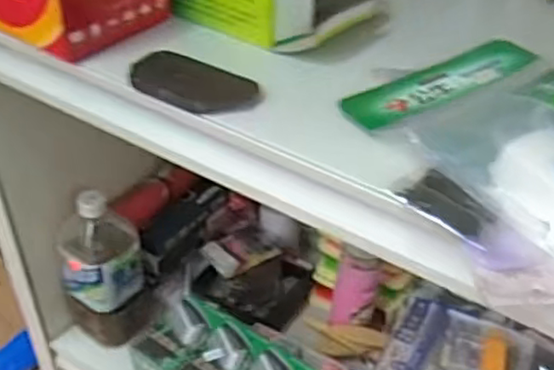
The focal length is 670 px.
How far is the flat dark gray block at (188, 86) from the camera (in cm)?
50.7
